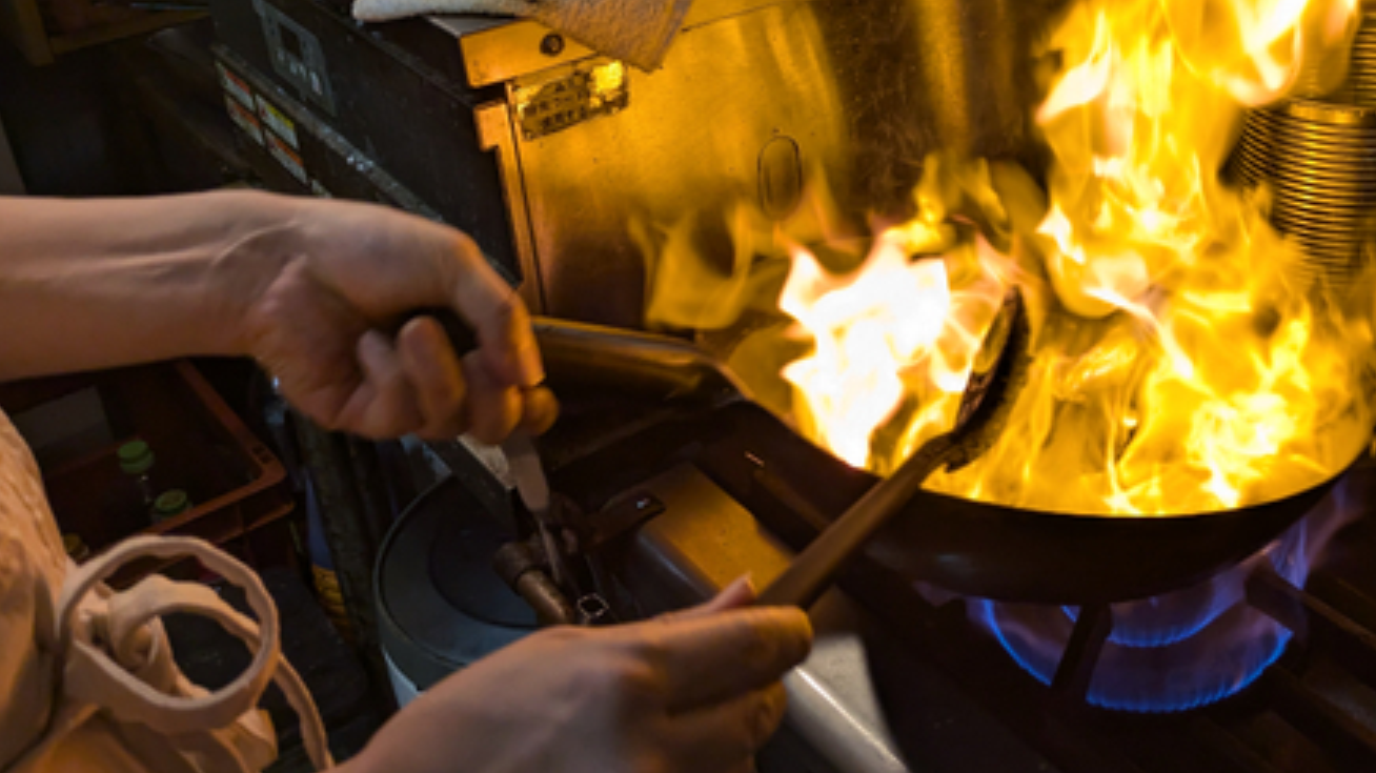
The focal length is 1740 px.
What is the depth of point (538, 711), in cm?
65.9
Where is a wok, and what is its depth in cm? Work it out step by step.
Pixel: (929, 515)
Endpoints: (544, 364), (1251, 553)
Apparent span = sqrt((1251 - 544)^2 + (553 - 364)^2) = 732 px
Real span ≈ 34.5 cm
Depth = focal length * real span / apparent span = 1740 * 34.5 / 732 = 82.0 cm
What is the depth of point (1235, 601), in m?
0.91
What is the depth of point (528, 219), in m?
0.98
